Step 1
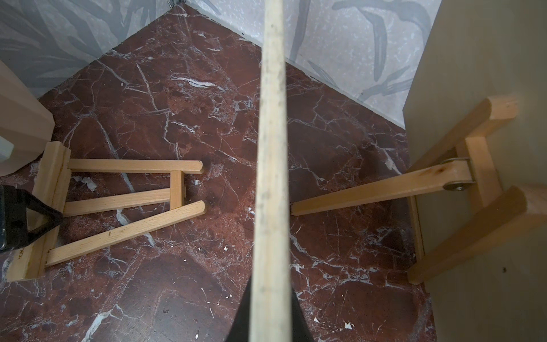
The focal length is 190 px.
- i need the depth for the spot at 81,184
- 336 millimetres.
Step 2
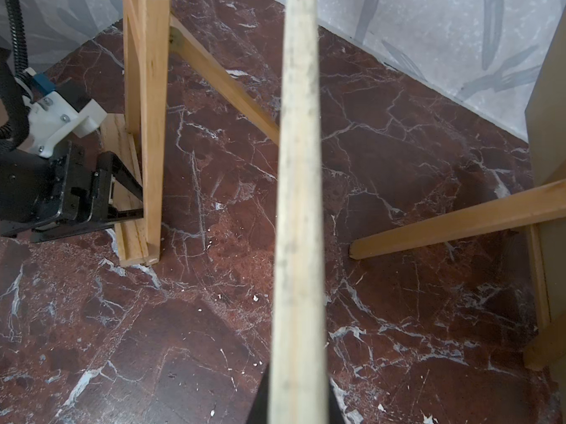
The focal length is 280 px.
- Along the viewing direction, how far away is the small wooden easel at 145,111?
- 203 millimetres.
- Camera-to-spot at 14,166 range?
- 227 millimetres.
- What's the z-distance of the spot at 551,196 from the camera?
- 178 millimetres.
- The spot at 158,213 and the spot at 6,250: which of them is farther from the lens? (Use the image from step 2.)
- The spot at 6,250.
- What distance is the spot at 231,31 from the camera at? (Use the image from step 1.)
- 516 millimetres.
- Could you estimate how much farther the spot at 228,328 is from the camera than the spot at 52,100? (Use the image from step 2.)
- 69 millimetres.
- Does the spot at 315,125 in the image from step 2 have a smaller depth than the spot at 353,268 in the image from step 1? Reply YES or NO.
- YES.
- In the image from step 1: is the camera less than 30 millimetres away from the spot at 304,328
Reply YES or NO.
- NO.
